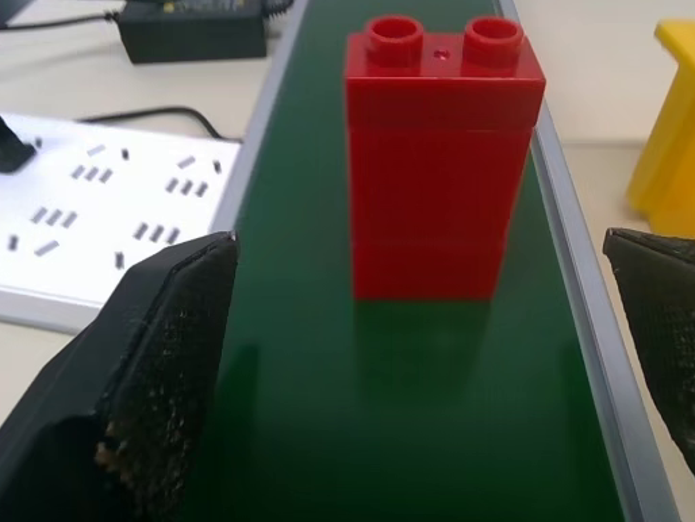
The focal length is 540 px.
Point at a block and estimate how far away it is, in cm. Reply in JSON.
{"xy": [441, 157], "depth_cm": 9.6}
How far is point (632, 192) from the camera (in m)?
0.234
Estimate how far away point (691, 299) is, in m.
0.076
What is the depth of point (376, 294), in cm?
11.9
